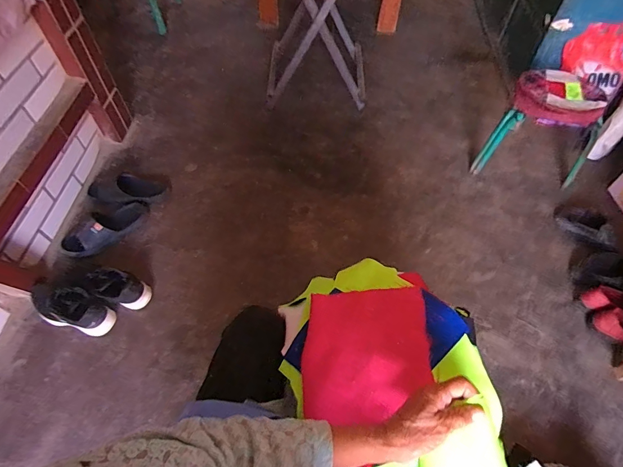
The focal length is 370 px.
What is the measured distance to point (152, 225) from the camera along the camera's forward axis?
1218mm

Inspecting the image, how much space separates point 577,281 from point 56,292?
149.9 cm

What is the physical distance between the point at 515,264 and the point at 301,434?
104.4cm

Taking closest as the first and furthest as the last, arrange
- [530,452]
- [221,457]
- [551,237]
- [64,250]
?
[221,457], [530,452], [64,250], [551,237]

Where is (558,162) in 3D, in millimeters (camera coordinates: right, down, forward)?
(913, -256, 1385)

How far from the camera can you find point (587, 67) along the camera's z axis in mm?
1421

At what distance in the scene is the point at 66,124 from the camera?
115.6cm

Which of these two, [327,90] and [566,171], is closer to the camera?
[566,171]

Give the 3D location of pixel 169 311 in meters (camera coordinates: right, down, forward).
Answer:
(-0.418, 0.233, 1.053)

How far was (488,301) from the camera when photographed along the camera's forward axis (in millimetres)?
1093

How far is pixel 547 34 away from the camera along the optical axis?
1409mm

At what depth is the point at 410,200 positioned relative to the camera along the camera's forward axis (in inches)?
51.79

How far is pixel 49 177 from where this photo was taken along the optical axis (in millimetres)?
1119

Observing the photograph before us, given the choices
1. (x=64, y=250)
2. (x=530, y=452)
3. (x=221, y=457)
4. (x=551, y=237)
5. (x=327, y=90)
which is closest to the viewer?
(x=221, y=457)

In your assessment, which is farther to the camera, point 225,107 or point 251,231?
point 225,107

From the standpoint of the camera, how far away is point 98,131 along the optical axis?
1363 millimetres

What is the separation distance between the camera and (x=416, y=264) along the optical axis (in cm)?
115.6

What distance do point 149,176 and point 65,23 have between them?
0.506 m

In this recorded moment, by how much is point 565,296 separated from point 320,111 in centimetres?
113.6

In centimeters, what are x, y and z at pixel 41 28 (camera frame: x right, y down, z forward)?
(-77.9, -58.6, 108.0)

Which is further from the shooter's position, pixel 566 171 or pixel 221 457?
pixel 566 171

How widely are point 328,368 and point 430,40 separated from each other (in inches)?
75.99

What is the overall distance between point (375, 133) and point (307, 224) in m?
0.533
